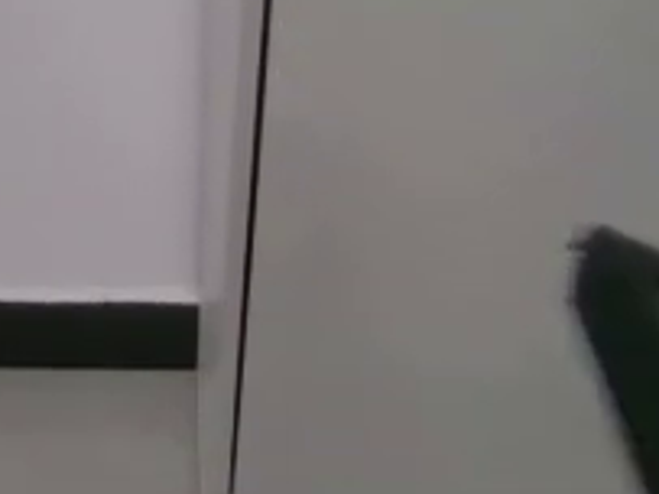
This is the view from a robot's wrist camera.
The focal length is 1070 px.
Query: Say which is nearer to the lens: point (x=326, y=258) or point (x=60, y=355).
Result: point (x=326, y=258)
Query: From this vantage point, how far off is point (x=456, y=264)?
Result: 0.472 m
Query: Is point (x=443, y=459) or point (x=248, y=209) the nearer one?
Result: point (x=248, y=209)
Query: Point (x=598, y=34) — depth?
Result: 0.416 m
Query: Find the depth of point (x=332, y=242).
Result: 0.454 m
